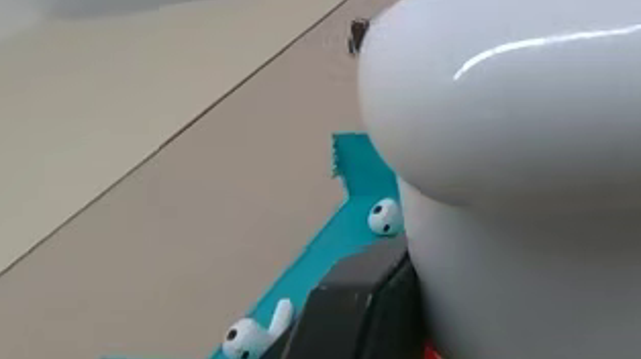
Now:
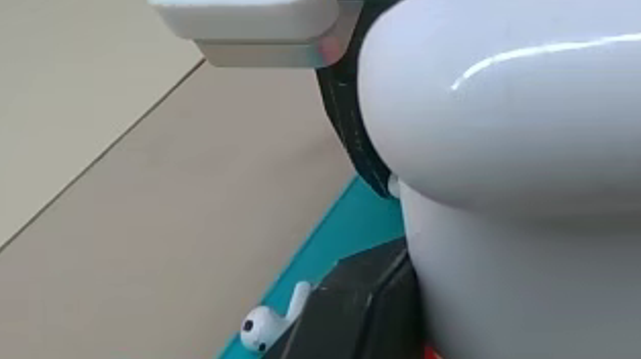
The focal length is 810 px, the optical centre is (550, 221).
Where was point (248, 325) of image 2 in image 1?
[231, 334]
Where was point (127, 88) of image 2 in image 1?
[112, 146]
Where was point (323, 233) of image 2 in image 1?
[306, 259]
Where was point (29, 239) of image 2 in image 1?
[11, 275]
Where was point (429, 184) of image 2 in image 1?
on the gripper
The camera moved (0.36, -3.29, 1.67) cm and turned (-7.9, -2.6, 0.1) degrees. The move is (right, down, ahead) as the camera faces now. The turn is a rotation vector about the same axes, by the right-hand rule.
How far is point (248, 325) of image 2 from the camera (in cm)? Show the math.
Match in image 1: (231, 334)
Lens distortion: small
Without the rotation = (231, 334) rotated by (7.9, 2.6, -0.1) degrees = (276, 221)
Disparity in y = 221 - 325 = -104 px
Pixels from centre = 221 - 221 = 0 px
Depth = (focal length * move down - pixels from centre * move ahead) / disparity = (810 * (-3.29) - 0 * 1.67) / (-104) = (-2664.9 - 0) / (-104) = -2664.9 / (-104) = 25.6 cm
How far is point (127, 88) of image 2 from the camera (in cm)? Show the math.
Match in image 1: (112, 146)
Lens distortion: small
Without the rotation = (112, 146) rotated by (7.9, 2.6, -0.1) degrees = (149, 35)
Disparity in y = 35 - 88 = -53 px
Pixels from centre = 35 - 221 = -186 px
Depth = (focal length * move down - pixels from centre * move ahead) / disparity = (810 * (-3.29) - (-186) * 1.67) / (-53) = (-2664.9 - (-310.62)) / (-53) = -2354.28 / (-53) = 44.4 cm
